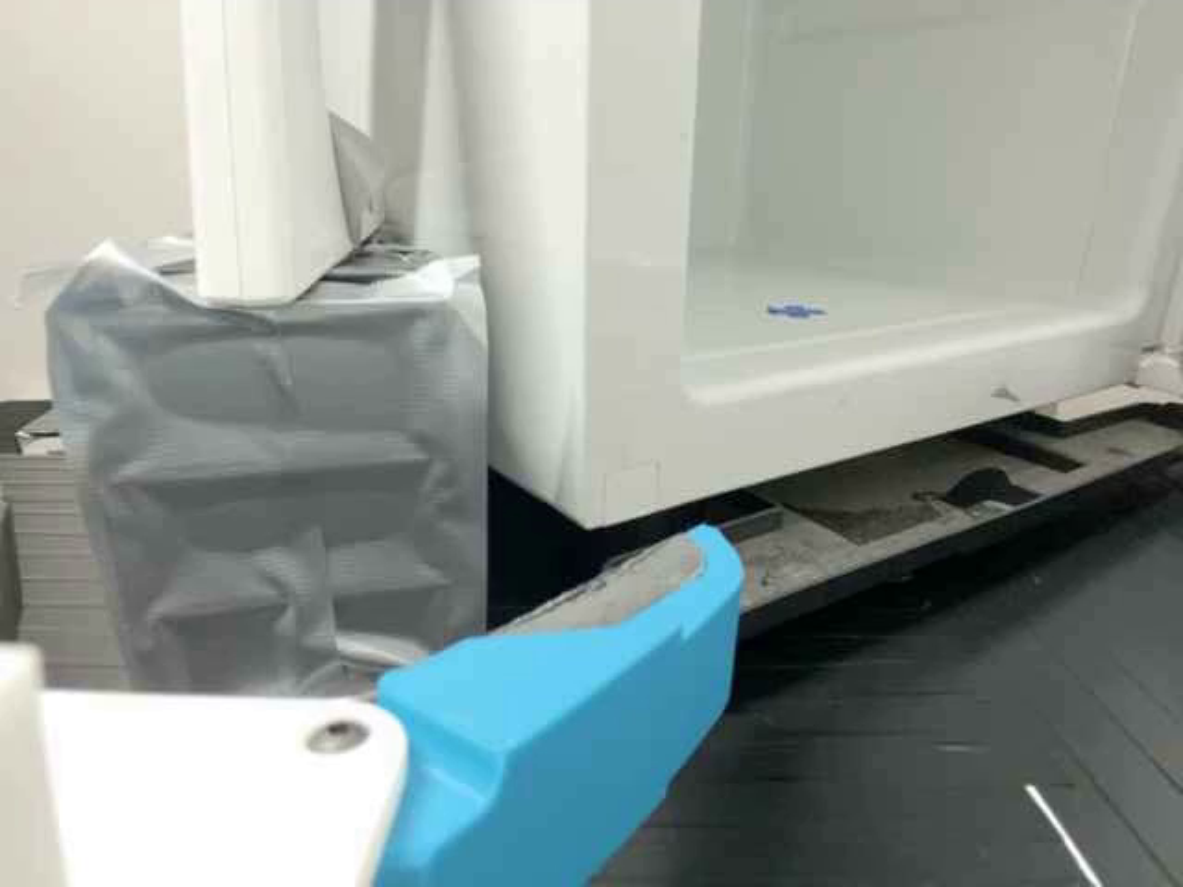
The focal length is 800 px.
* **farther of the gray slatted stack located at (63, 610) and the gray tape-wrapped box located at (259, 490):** gray slatted stack
